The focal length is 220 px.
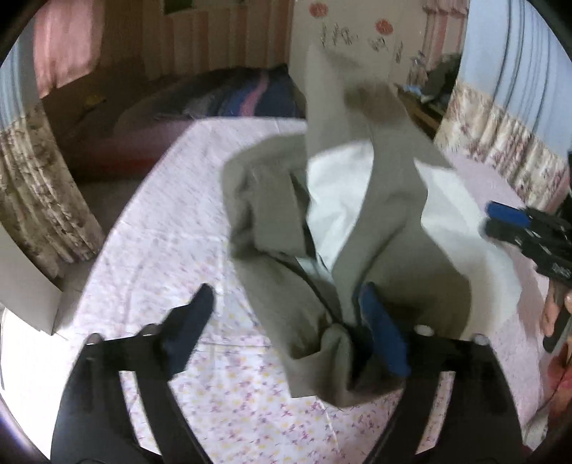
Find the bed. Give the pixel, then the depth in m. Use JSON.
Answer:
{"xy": [171, 257], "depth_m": 0.214}

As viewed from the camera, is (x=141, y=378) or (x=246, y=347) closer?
(x=141, y=378)

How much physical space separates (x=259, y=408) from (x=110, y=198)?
1.740 m

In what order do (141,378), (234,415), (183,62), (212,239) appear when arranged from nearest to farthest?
(141,378) → (234,415) → (212,239) → (183,62)

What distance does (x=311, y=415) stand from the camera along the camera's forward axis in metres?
0.125

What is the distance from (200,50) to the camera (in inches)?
82.42

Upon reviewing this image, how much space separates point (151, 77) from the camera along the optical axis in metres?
2.251

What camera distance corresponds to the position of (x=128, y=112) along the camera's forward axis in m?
1.158

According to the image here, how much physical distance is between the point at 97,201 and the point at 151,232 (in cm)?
162.9

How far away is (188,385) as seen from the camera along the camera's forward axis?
0.131 metres

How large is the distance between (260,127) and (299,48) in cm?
221.3

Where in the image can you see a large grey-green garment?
[375, 214]

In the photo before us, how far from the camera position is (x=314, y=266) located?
0.625 feet

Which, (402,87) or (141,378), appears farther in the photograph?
(402,87)

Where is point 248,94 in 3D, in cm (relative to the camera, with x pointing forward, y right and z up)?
(130.5, -25.9, 93.0)

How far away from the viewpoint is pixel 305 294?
0.170 m

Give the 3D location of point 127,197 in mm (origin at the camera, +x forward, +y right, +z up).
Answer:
(1271, -1140, 225)

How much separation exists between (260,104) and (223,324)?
1286mm

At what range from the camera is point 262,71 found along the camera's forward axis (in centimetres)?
214.0
